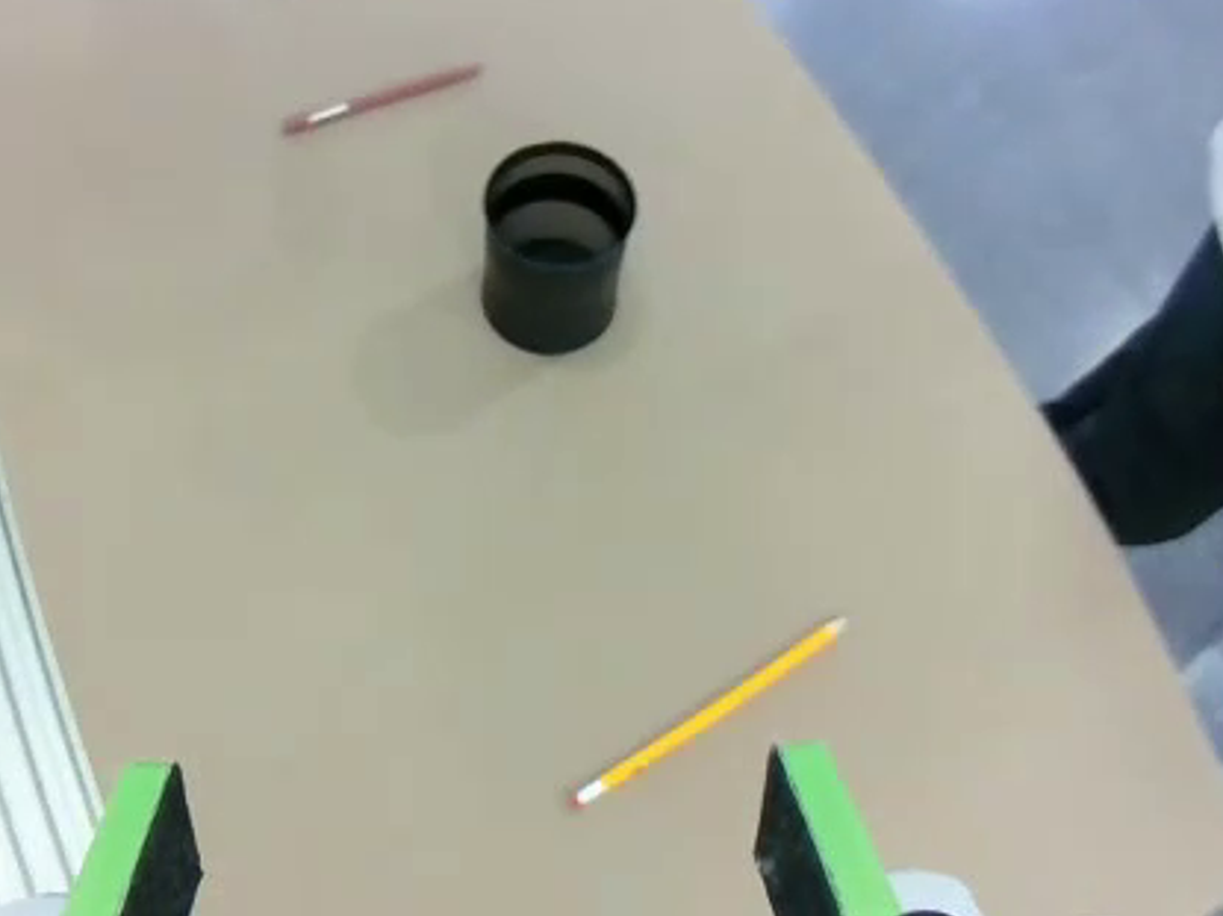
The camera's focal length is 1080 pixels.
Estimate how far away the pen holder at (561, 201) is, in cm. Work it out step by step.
True size ≈ 12.2 cm
Opposite edges: (555, 355), (561, 143)
Size in pixels = √((561 - 555)² + (355 - 143)²) = 212 px
Depth = focal length × true size / size in pixels = 1080 × 12.2 / 212 = 62.2 cm
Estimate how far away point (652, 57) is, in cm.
71.3
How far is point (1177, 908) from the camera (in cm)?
50.0
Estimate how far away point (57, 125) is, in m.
0.704
